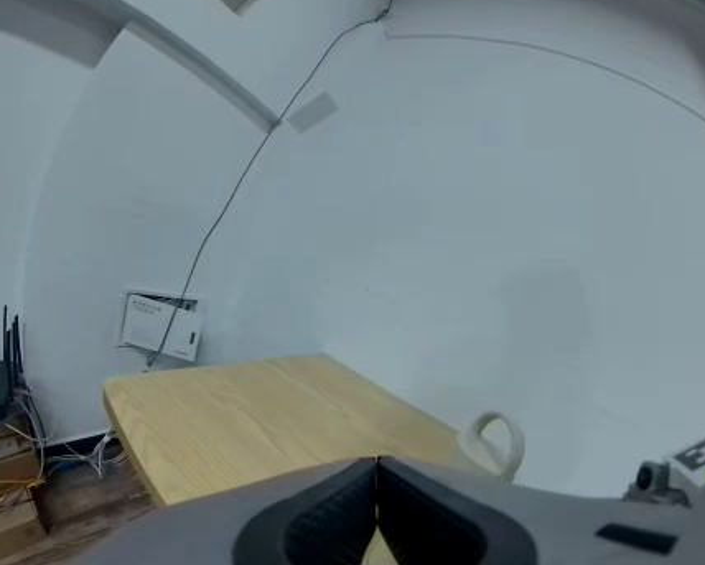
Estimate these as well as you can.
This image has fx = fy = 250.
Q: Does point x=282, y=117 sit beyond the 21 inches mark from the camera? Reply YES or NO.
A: YES
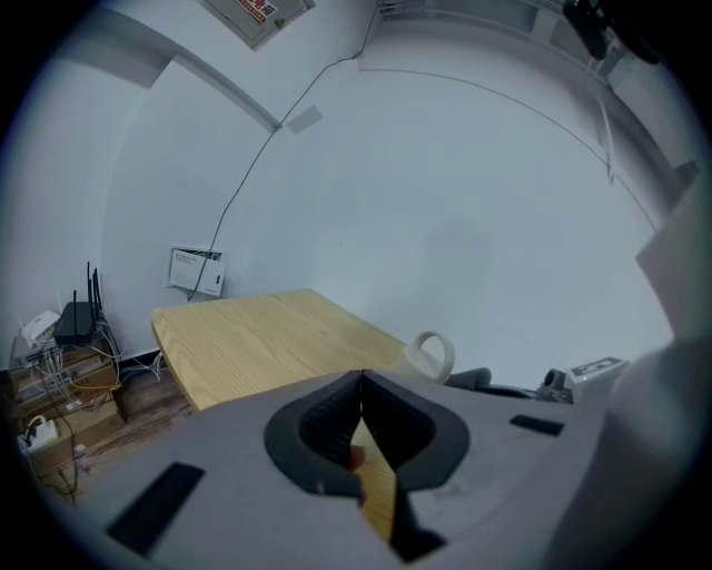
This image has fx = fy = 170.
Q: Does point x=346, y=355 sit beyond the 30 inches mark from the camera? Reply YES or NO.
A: NO
